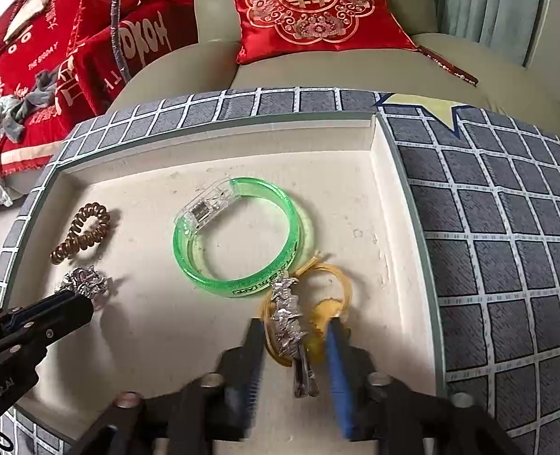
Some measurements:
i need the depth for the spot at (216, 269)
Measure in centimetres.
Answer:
Roughly 15.9 centimetres from the viewpoint.
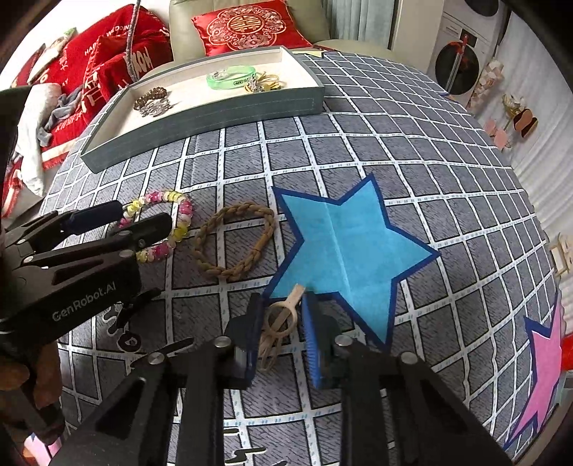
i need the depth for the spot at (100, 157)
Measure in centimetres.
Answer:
Roughly 17.8 centimetres from the viewpoint.
